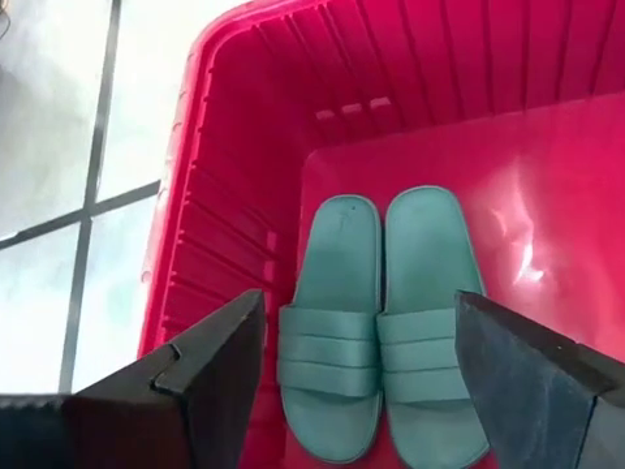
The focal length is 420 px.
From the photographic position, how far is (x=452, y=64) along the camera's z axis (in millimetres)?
397

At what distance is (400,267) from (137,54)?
8.204 ft

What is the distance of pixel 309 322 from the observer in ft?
1.324

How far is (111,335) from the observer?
5.559 feet

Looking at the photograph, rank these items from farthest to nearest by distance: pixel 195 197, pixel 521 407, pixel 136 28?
pixel 136 28
pixel 195 197
pixel 521 407

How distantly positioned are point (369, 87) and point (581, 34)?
19.3 centimetres

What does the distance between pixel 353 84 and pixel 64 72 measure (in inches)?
112.38

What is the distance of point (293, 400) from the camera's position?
402 mm

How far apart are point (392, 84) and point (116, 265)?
1701 mm

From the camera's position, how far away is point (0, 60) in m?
3.061

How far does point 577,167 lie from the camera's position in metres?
0.403

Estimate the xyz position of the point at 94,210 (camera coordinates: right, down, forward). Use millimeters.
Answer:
(-1037, -114, 2035)

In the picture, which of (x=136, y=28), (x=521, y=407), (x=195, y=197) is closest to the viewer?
(x=521, y=407)

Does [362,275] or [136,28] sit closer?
[362,275]

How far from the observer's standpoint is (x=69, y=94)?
252.8 centimetres

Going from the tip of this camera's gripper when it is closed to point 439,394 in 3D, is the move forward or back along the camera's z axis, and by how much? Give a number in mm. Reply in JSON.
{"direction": "forward", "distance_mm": 236}

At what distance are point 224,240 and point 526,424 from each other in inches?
12.40

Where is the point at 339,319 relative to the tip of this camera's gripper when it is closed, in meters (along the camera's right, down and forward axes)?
(0.011, 0.059, 0.280)

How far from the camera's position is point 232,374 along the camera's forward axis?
0.078m

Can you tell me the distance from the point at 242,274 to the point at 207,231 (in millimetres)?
57

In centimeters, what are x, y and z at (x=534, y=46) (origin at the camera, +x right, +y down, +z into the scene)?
(20.0, -16.9, 37.0)

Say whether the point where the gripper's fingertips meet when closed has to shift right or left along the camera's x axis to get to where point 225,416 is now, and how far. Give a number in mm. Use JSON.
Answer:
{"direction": "left", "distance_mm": 29}

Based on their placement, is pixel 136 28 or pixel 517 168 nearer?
pixel 517 168

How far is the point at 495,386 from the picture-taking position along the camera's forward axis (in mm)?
83

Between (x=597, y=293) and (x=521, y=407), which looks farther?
(x=597, y=293)

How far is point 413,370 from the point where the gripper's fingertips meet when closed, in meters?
0.273

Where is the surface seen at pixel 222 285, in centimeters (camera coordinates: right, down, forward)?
(-7.5, 4.3, 35.4)
